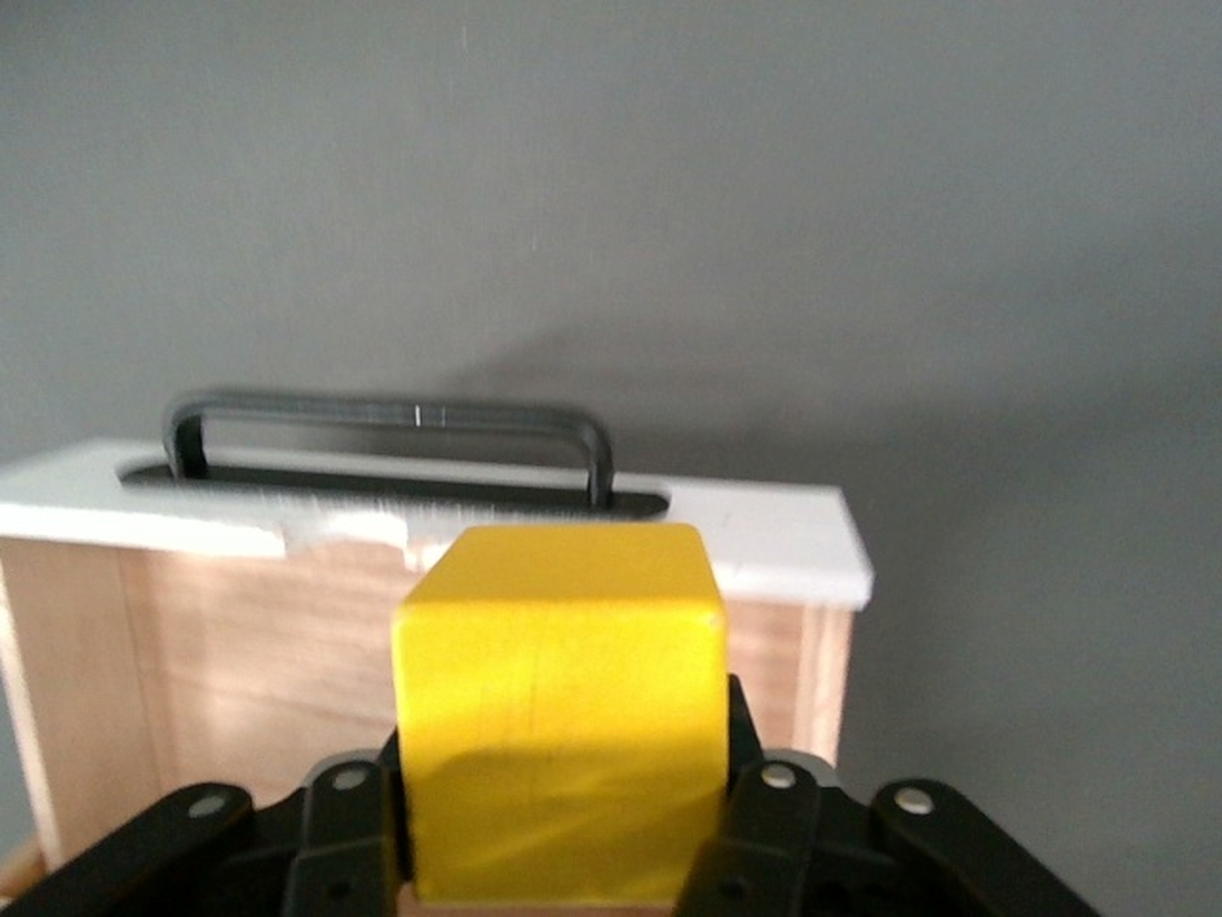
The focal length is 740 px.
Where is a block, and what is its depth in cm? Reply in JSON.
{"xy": [562, 702], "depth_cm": 11.4}
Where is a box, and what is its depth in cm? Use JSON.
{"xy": [197, 631], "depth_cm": 34.0}
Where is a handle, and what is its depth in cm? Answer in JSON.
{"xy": [566, 425], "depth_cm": 25.5}
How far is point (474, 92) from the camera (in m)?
0.35
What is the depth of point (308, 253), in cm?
38.6
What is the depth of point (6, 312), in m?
0.42
